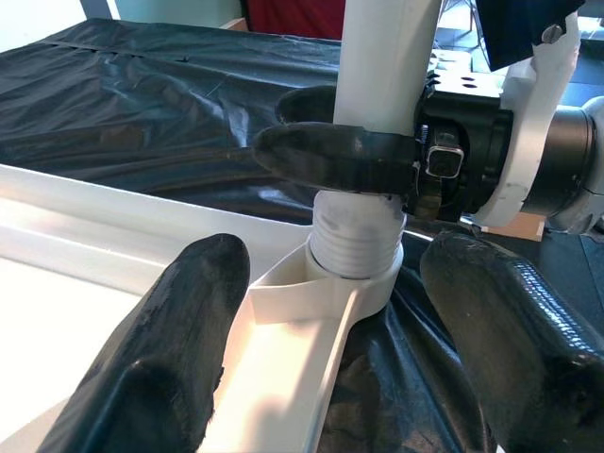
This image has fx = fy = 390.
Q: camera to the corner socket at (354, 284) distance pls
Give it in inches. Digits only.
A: 7.7
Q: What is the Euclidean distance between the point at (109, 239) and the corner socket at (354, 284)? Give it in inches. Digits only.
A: 6.7
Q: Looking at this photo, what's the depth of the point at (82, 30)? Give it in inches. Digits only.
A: 29.0
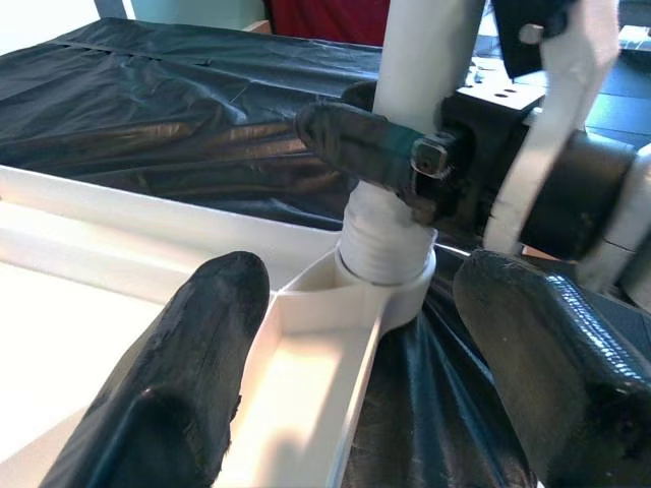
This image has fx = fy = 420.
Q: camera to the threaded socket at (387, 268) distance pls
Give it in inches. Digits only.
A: 7.8
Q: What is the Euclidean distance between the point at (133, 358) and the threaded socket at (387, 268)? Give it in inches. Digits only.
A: 5.8
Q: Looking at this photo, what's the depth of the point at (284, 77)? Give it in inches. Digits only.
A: 21.9
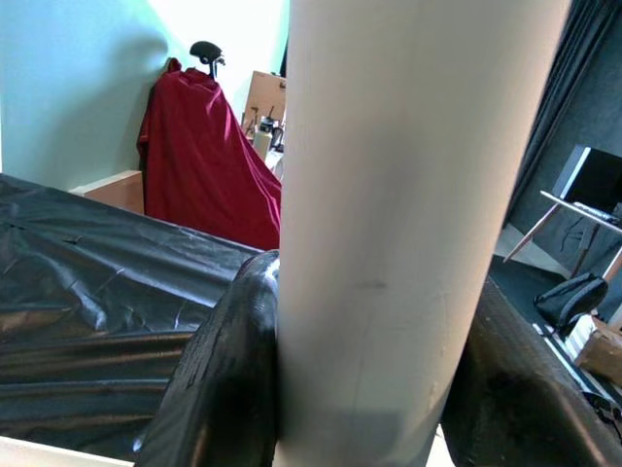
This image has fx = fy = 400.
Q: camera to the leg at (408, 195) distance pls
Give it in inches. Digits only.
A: 2.2
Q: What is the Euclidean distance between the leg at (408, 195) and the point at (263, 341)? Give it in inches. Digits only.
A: 1.2
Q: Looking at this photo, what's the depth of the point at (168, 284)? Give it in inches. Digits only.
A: 21.8
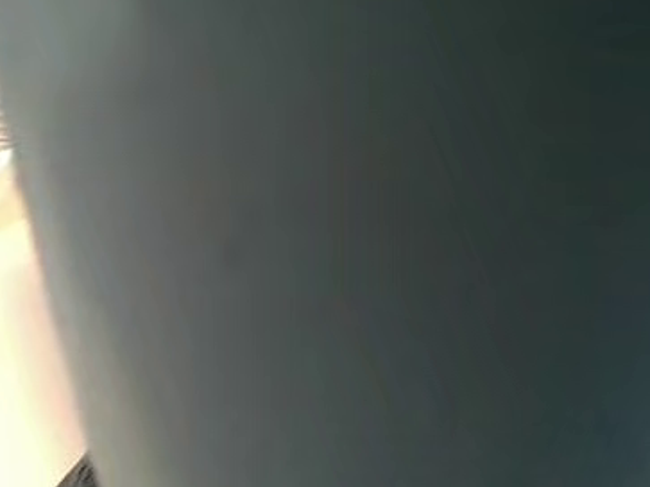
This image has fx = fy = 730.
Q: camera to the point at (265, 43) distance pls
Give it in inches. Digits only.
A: 1.6
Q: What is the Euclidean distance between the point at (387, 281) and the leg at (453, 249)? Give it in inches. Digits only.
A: 0.2
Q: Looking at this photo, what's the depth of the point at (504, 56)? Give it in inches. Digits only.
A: 1.6
